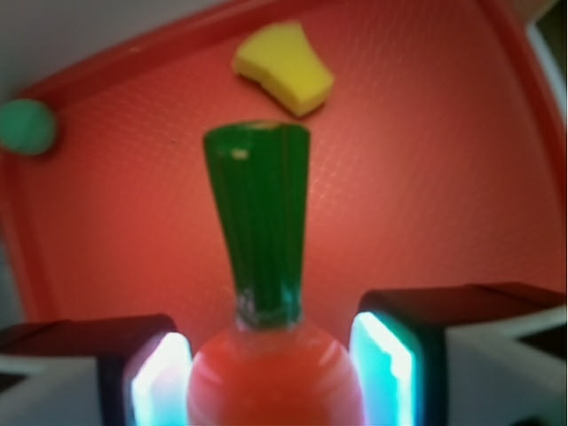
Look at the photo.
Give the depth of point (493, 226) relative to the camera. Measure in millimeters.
193
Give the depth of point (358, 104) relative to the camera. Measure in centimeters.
19.7
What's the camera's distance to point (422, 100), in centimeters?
19.5
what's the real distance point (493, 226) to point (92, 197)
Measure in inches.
11.2
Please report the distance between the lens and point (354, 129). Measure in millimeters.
197
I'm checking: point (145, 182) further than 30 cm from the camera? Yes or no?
no
